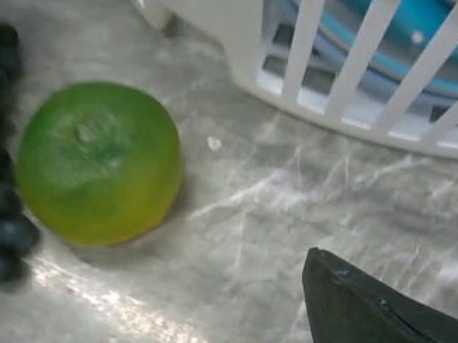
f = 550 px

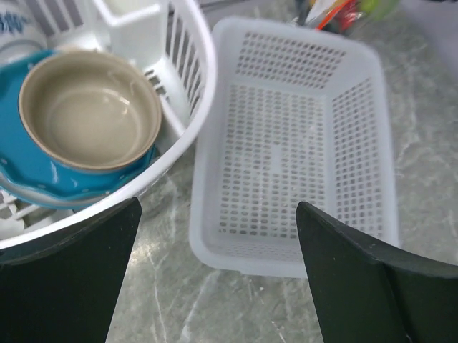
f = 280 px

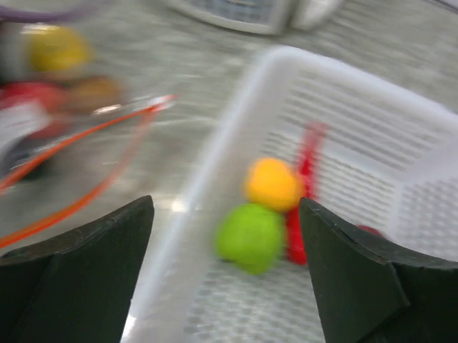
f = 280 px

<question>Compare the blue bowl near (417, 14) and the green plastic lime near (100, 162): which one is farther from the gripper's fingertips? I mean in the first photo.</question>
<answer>blue bowl</answer>
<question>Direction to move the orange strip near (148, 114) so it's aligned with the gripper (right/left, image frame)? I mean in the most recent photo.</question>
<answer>right</answer>
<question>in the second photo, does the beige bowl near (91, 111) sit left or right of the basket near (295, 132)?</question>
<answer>left</answer>
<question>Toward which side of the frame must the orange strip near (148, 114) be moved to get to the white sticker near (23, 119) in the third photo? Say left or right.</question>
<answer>left</answer>
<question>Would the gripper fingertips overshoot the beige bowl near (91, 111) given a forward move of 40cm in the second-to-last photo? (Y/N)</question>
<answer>Y</answer>
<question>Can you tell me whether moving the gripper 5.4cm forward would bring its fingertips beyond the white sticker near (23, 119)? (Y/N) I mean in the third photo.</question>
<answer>N</answer>
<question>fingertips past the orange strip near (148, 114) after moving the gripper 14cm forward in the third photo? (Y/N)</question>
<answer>N</answer>
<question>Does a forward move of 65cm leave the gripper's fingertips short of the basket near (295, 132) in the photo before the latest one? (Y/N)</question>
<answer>N</answer>
